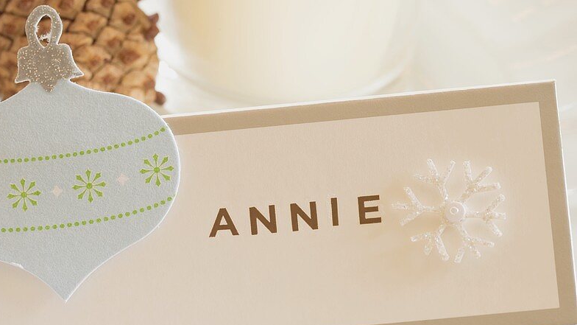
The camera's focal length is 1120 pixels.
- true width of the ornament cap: 1 cm
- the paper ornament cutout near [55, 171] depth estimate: 19 cm
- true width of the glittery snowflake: 2 cm
